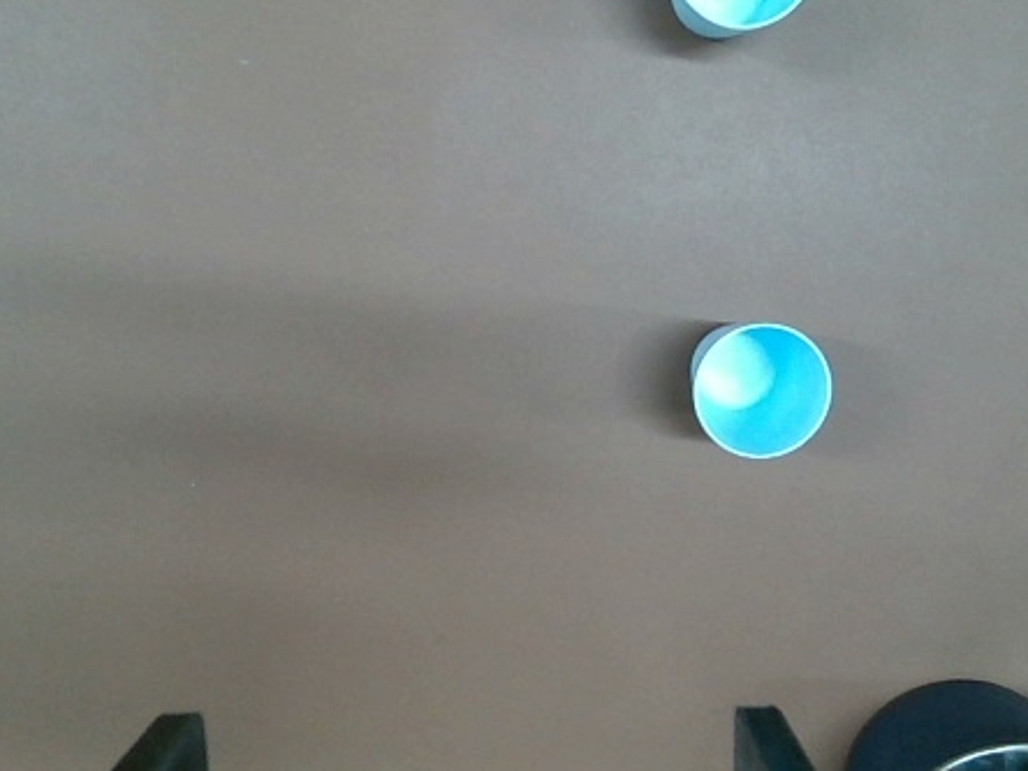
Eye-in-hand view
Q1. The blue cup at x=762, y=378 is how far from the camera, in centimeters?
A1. 56.4 centimeters

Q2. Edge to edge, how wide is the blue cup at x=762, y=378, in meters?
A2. 0.087 meters

